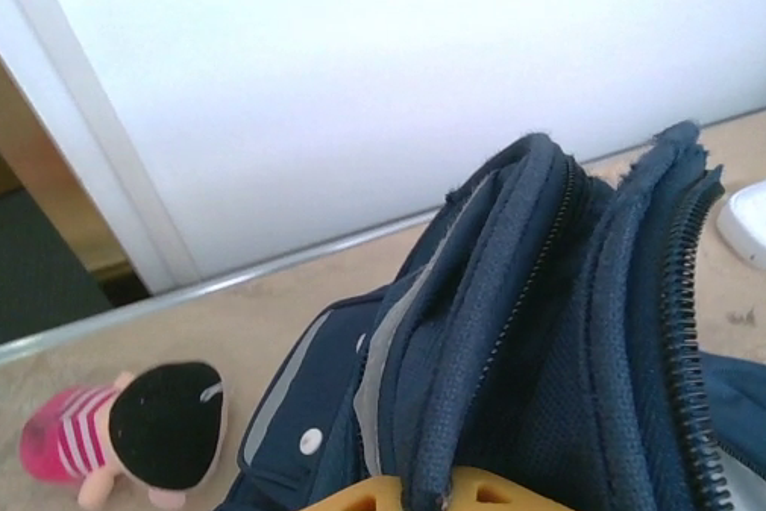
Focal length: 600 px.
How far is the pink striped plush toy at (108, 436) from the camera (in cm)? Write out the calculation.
Real size ≈ 17.4 cm
Edge pixels: (20, 438), (221, 435)
Size in the image = √((221 − 20)² + (438 − 435)²) = 201 px
Depth = focal length × real size ÷ size in the image = 600 × 17.4 ÷ 201 = 51.9 cm
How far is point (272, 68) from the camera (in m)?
0.594
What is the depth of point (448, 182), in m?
0.783
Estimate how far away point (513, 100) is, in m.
0.719
